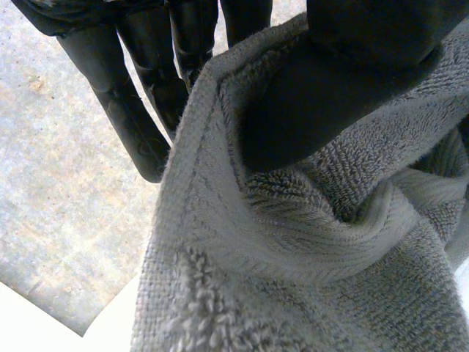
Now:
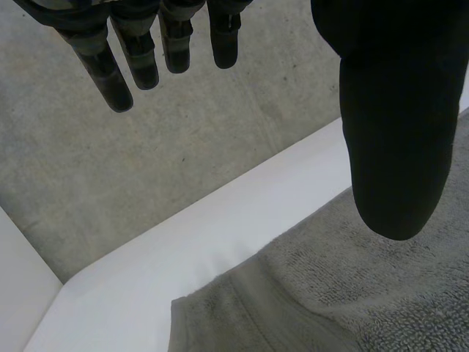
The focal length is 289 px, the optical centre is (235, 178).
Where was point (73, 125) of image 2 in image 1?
[46, 178]
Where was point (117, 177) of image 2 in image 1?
[106, 217]
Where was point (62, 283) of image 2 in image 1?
[81, 335]
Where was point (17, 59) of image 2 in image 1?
out of view
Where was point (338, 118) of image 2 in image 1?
hidden
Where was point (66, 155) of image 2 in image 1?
[48, 209]
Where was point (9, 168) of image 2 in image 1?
out of view
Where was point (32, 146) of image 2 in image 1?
[11, 210]
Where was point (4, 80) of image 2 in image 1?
out of view
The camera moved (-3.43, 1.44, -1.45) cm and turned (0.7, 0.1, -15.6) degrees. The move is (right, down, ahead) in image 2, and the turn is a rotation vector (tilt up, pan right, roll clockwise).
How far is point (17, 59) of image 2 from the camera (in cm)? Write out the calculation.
Same point in image 1: out of view, so can't triangulate
Estimated depth ~ 54.4 cm
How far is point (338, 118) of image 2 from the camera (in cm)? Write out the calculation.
Same point in image 1: hidden, so can't triangulate
Estimated depth ~ 74.7 cm
